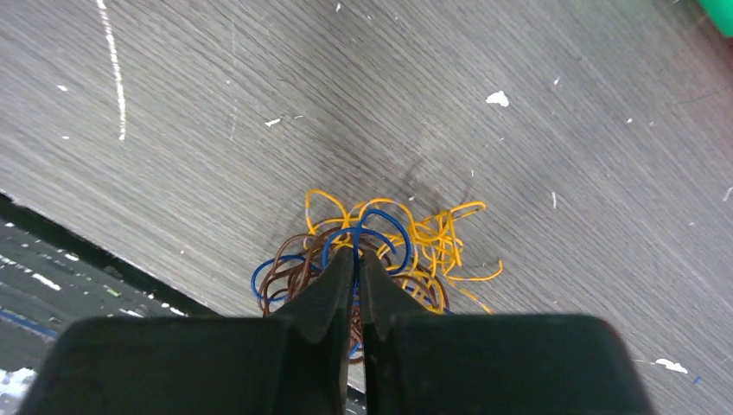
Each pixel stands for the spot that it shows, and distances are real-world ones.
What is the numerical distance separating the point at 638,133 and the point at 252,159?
0.630ft

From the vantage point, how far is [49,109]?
0.556 ft

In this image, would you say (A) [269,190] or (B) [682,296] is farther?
(B) [682,296]

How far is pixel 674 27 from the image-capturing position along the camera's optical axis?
16.4 cm

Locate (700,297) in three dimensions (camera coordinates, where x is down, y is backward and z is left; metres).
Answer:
(0.054, -0.232, -0.212)

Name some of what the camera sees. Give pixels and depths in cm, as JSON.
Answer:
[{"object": "ball", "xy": [443, 241], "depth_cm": 20.6}]

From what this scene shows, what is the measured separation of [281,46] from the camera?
0.16 m

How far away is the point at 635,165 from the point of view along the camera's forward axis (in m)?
0.19

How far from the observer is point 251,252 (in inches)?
8.10

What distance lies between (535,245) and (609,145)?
63mm

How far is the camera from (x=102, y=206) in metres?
0.19

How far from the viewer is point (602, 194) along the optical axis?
19.8 cm

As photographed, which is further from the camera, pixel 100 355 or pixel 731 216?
pixel 731 216

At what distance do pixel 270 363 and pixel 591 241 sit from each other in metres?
0.23

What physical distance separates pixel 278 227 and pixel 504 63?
0.447 ft

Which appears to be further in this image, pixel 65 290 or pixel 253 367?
pixel 65 290

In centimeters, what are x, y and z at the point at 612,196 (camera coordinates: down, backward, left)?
(-0.8, -19.9, -13.5)

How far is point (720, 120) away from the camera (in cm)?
18.3
